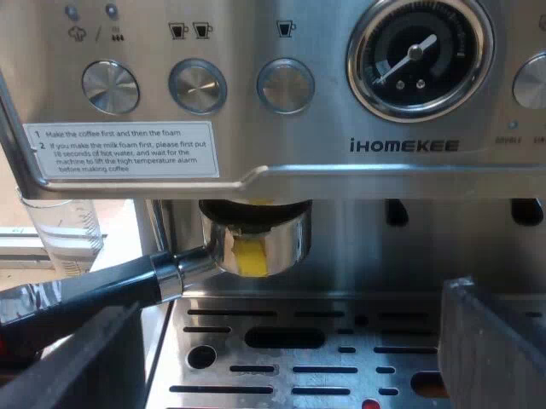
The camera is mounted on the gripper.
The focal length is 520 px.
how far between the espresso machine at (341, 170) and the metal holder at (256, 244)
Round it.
3 in
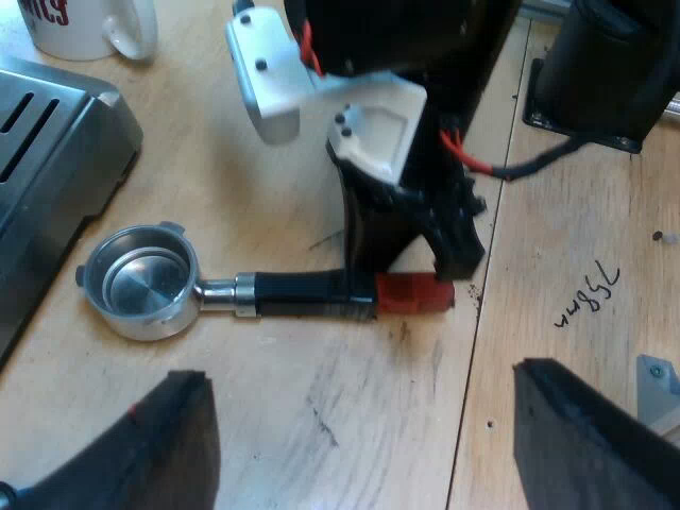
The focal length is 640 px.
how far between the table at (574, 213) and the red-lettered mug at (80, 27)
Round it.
15 in
